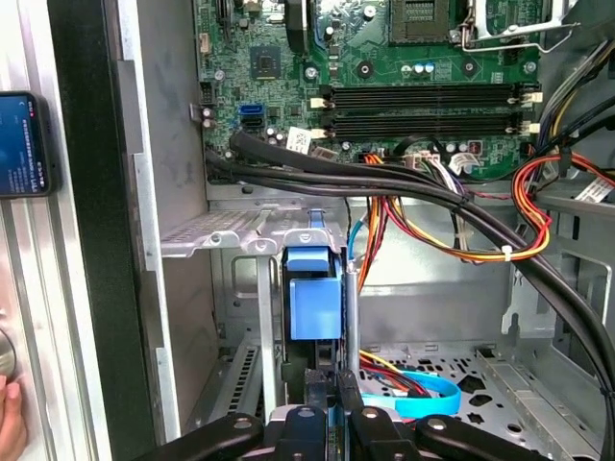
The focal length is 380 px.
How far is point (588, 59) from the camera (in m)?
0.259
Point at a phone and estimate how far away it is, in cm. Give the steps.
Position in the image: (19, 144)
Endpoints: (30, 92), (30, 197)
Span in the image = 197 - 92 = 105 px
Physical span ≈ 7.9 cm
Depth = focal length × physical span / span in the image = 380 × 7.9 / 105 = 28.6 cm
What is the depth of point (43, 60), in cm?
28.8
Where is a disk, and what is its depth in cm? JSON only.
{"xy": [316, 298], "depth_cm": 15.7}
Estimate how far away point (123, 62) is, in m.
0.131
